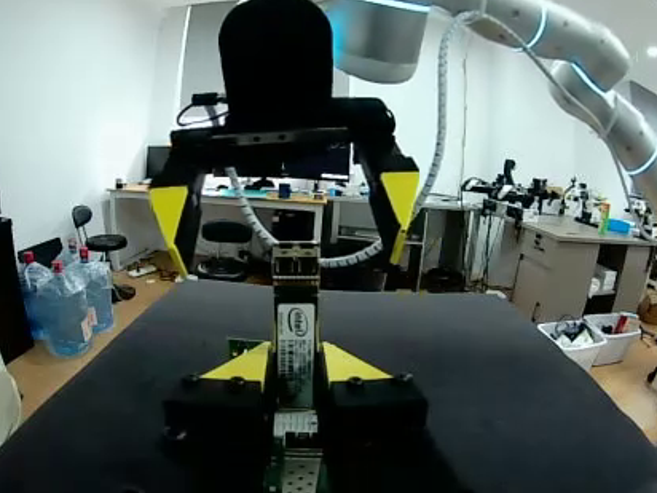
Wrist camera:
Compare the surface at x=102, y=334 with the surface at x=450, y=380: which one is closer to the camera?
Answer: The surface at x=450, y=380
Find the depth of the surface at x=77, y=366. Roughly is fine. Write numbers in words.
Answer: One hundred twenty-six centimetres
Out of the surface at x=53, y=335 and the surface at x=466, y=58, which is closer in?
Answer: The surface at x=53, y=335
Taking 500 centimetres as the threshold, is the surface at x=453, y=190 beyond it from the camera?
Answer: No
From where this photo was taken, how far away is the surface at x=386, y=94? Roughly is fine. Write numbers in words.
Answer: Two hundred eighty centimetres
